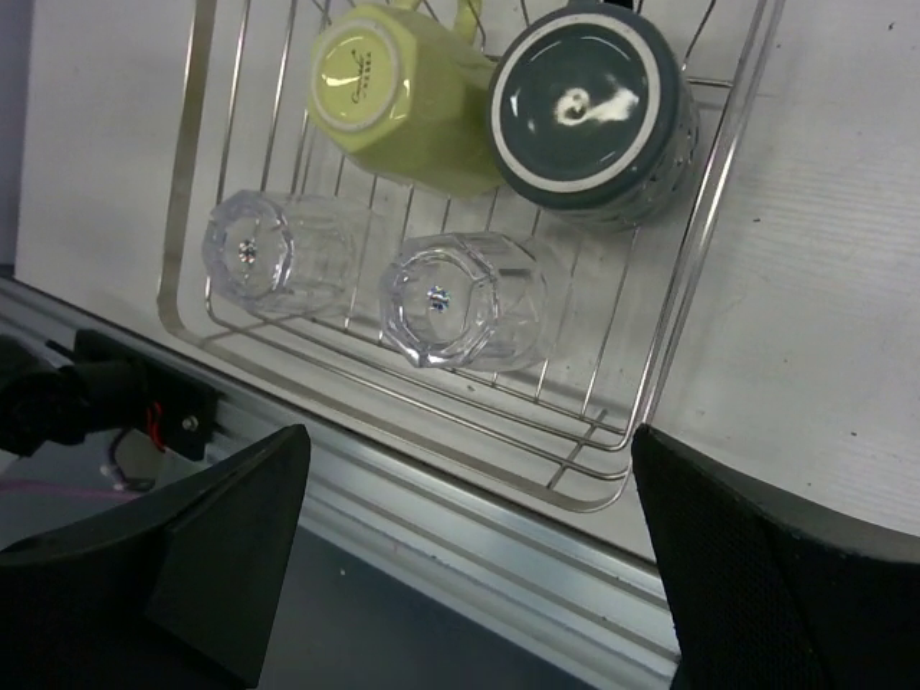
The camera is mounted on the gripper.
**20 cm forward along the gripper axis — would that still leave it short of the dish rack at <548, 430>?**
no

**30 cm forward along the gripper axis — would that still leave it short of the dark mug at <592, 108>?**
no

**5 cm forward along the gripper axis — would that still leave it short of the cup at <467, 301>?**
yes

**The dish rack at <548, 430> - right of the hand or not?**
yes

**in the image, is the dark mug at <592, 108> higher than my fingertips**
yes

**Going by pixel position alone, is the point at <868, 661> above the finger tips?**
no

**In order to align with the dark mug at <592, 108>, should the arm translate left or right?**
right

